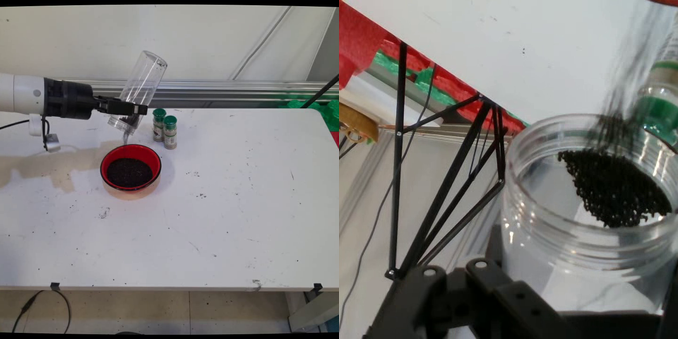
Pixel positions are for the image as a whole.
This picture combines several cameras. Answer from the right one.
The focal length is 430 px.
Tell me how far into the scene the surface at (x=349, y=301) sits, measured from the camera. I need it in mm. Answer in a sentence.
The surface at (x=349, y=301) appears at a camera distance of 1981 millimetres.
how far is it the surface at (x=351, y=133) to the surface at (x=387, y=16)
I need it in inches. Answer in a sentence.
A straight line from the surface at (x=351, y=133) to the surface at (x=387, y=16) would be 71.0 inches long.
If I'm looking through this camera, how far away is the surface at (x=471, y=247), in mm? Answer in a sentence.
From the viewpoint of this photo, the surface at (x=471, y=247) is 1121 millimetres away.
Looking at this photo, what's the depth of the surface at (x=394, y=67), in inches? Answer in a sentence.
The distance from the camera to the surface at (x=394, y=67) is 44.2 inches.
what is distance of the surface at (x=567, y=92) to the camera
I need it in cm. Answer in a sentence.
Along the camera's viewing axis, the surface at (x=567, y=92) is 58.7 centimetres out.
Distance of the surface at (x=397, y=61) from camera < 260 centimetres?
yes
